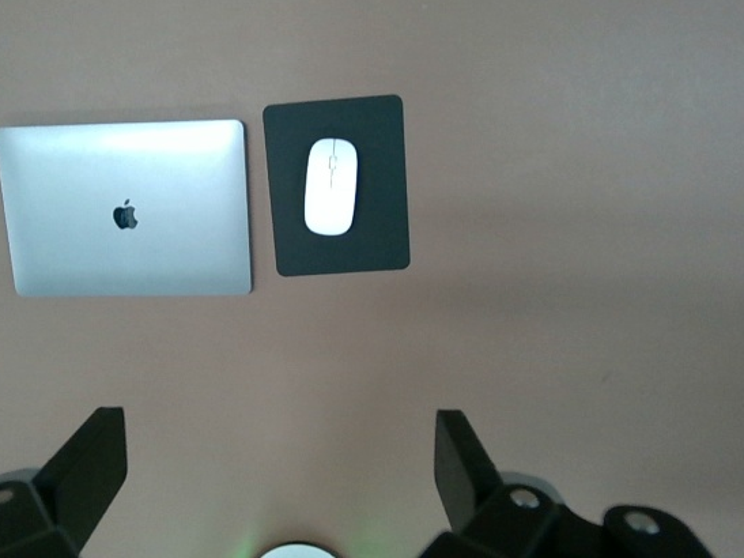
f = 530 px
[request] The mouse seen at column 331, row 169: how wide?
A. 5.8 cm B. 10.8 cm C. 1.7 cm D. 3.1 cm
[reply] A.
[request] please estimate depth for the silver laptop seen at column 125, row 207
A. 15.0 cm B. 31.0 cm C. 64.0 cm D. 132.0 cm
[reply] C.
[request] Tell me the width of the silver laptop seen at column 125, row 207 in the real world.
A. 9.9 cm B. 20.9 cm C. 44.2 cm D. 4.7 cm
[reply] B.
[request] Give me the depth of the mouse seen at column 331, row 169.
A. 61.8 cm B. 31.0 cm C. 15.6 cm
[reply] A.
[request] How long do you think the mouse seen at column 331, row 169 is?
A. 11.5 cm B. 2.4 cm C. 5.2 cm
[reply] A.
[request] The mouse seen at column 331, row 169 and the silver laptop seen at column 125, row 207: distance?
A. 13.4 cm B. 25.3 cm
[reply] B.
